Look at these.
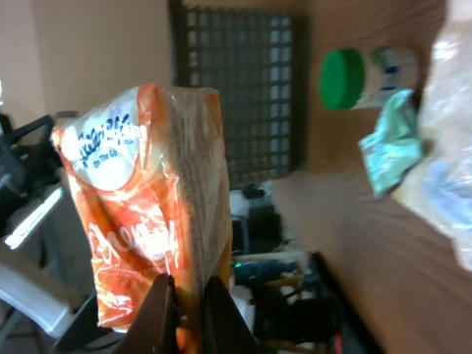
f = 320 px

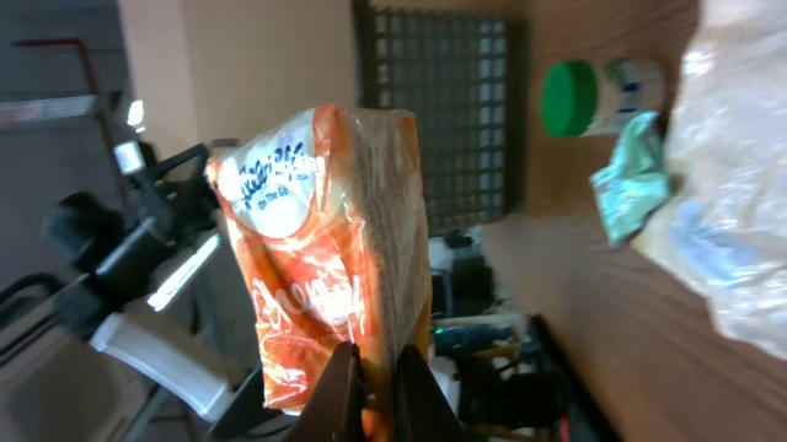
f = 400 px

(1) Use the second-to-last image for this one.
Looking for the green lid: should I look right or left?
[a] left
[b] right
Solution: b
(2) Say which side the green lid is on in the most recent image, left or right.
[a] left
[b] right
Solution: b
